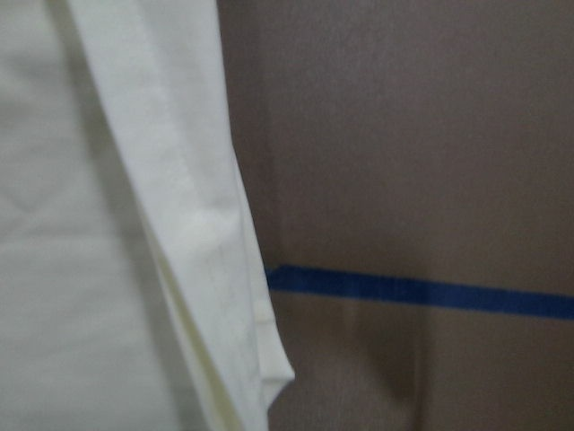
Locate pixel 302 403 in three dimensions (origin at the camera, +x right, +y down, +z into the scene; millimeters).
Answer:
(6, 72, 158)

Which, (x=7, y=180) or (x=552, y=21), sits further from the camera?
(x=552, y=21)

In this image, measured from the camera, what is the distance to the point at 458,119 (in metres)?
0.168

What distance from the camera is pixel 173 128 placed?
150mm

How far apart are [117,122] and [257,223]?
0.200ft

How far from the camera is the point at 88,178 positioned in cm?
14.5

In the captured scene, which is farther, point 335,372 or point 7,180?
point 335,372

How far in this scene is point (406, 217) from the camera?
16.5 cm

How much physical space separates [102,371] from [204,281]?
0.047 meters

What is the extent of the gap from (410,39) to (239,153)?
0.082 meters

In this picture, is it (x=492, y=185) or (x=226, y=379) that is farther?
(x=492, y=185)

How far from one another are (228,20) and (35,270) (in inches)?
4.43

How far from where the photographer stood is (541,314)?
0.173m

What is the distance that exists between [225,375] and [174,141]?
8.6cm

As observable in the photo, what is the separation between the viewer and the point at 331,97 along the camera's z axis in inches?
6.33

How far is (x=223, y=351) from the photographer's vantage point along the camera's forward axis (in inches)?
5.88

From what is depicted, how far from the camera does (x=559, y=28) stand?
17.5 centimetres

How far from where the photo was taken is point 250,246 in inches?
6.09

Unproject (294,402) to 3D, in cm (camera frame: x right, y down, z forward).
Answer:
(0.2, 7.2, 15.8)

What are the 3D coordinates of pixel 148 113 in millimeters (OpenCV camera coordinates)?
(-50, -36, 148)

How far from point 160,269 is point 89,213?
0.103 ft
